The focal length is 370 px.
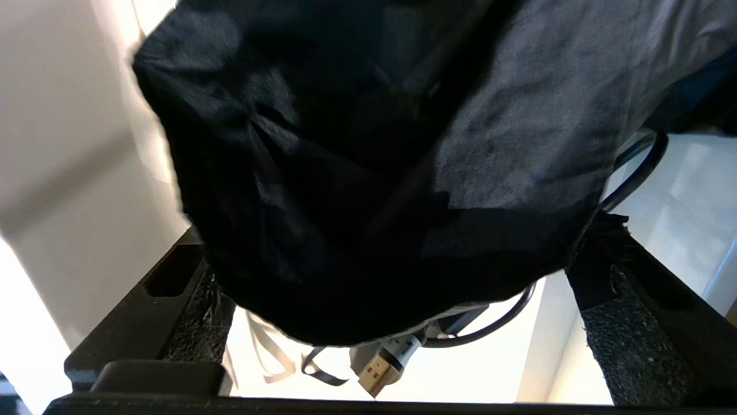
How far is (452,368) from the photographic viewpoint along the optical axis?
0.857 feet

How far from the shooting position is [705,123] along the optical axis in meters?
0.129

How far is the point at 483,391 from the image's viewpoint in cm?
27.2

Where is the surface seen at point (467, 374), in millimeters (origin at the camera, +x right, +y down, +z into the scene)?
(70, 118, 263)

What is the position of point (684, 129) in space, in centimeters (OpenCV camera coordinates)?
(11.9, -3.0, 13.8)

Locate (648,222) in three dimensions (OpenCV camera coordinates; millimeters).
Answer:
(137, 6, 179)

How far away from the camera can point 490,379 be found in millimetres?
264

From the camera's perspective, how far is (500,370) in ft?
0.849

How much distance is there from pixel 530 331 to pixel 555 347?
0.077 ft

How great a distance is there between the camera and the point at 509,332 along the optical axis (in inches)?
9.56

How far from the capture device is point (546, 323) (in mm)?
234

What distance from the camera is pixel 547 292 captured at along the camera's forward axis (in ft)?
0.727

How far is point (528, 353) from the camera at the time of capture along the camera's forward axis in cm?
24.8
